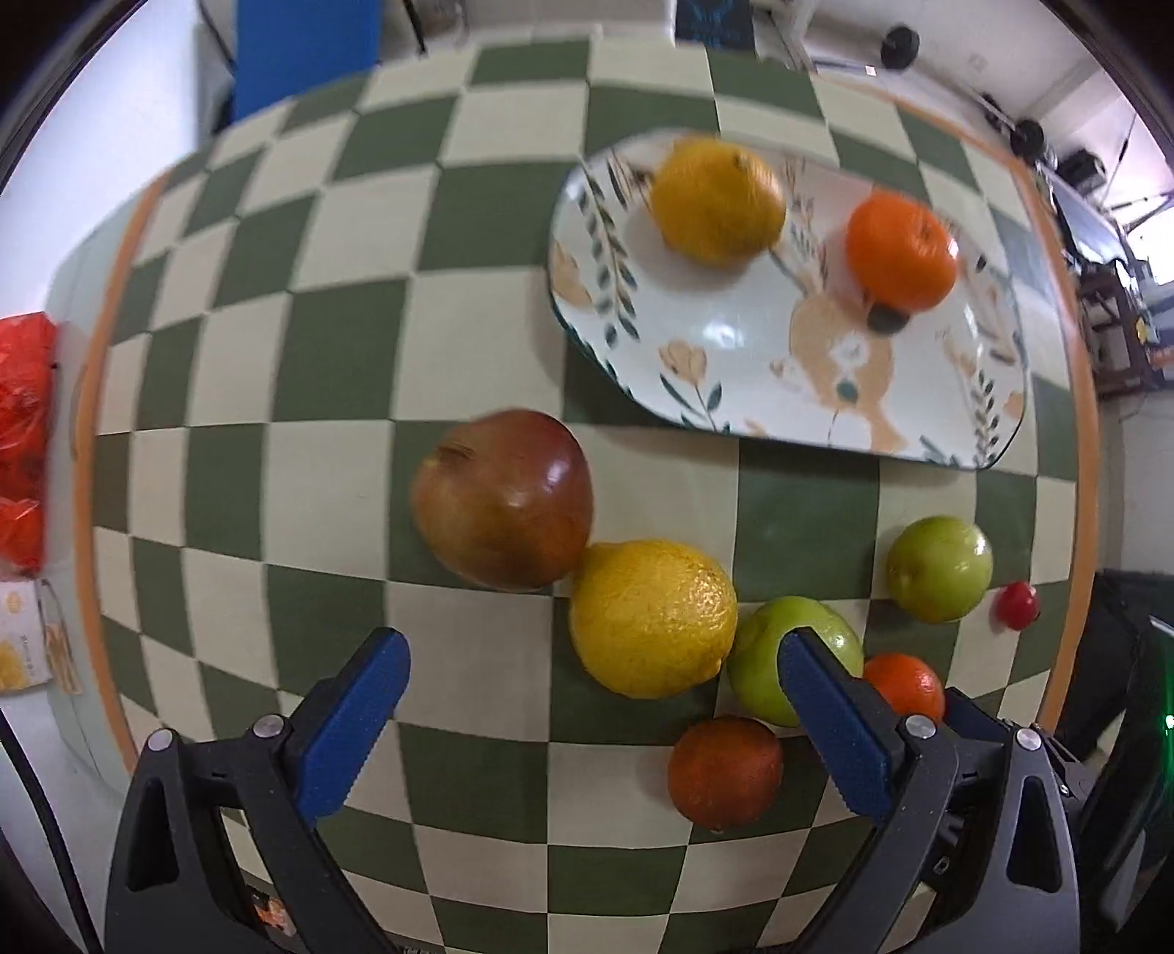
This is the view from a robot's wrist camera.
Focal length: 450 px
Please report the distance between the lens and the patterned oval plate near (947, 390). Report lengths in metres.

About 0.182 m from the camera.

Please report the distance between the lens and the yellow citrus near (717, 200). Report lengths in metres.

About 0.140 m from the camera.

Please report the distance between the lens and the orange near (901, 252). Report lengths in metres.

About 0.142 m from the camera.

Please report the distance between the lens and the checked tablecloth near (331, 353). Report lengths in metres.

About 0.191 m from the camera.

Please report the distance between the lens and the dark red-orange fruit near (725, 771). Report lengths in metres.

About 0.149 m from the camera.

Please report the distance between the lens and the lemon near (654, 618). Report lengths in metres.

About 0.139 m from the camera.

